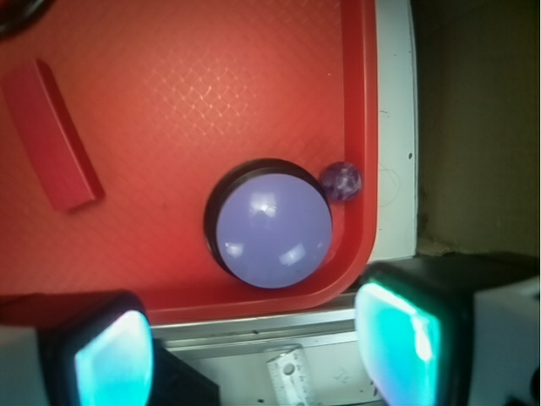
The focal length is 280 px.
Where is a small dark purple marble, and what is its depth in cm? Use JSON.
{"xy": [341, 180], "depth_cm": 17.2}
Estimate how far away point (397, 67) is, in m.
0.195
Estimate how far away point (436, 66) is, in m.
0.187
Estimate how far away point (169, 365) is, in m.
0.181
